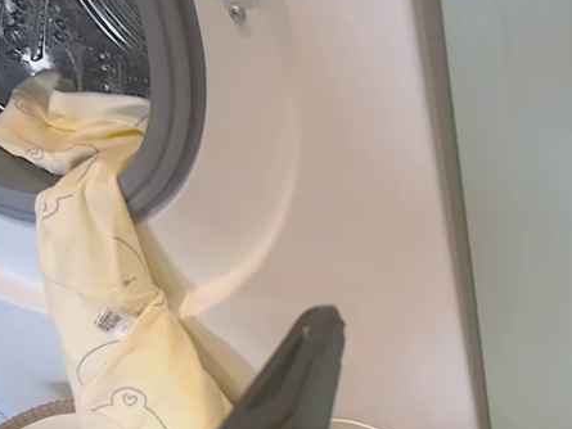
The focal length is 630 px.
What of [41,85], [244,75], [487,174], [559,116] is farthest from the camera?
[41,85]

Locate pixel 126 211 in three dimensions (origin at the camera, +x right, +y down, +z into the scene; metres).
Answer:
(-0.104, -0.001, 0.479)

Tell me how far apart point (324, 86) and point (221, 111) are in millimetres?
85

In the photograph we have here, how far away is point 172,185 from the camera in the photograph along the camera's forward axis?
45.4cm

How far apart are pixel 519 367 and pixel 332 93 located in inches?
8.50

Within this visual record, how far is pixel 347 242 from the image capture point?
1.275ft

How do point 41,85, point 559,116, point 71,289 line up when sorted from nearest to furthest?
1. point 559,116
2. point 71,289
3. point 41,85

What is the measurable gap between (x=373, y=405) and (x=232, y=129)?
0.232m

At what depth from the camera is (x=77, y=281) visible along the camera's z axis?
503 millimetres

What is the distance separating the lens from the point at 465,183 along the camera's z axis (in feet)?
1.069

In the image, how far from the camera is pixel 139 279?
0.479 meters

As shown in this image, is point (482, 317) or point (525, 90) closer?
point (525, 90)

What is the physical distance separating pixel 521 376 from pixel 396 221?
0.143 m

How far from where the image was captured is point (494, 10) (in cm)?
26.9

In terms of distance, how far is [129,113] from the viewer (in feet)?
1.834

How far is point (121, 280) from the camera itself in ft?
1.570

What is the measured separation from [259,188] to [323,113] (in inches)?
3.48

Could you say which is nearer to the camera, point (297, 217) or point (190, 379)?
point (297, 217)

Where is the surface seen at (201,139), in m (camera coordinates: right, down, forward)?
(-0.049, -0.046, 0.420)

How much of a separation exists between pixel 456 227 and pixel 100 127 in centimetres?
32.0

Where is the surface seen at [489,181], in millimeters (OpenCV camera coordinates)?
(104, -18, 320)

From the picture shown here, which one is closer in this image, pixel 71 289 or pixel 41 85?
pixel 71 289

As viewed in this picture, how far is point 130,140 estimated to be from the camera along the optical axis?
537 millimetres
